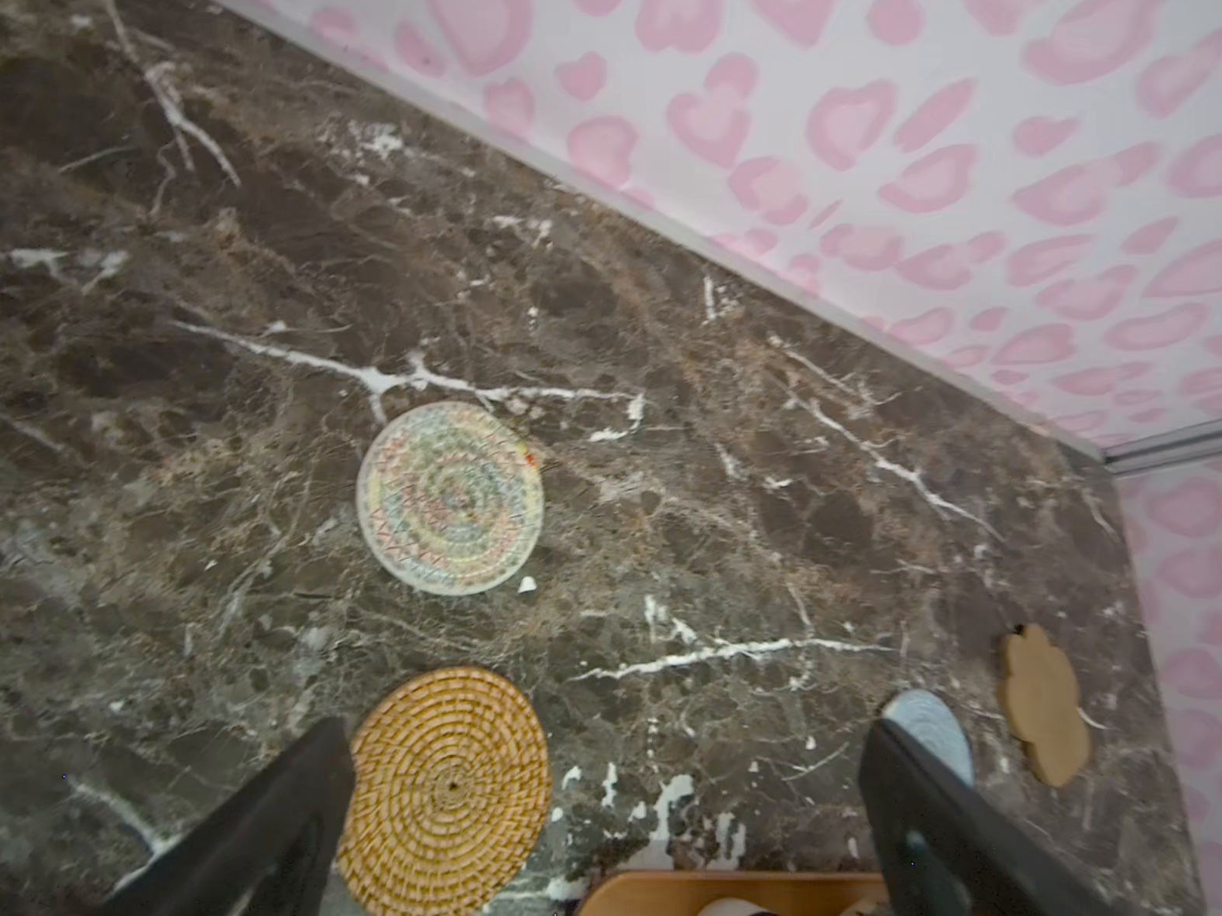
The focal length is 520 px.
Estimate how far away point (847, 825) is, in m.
0.36
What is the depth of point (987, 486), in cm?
53.9
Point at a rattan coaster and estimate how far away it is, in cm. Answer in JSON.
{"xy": [448, 783], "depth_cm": 26.5}
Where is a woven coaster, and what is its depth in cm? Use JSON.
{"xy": [448, 499], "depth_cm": 30.0}
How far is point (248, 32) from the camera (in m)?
0.33
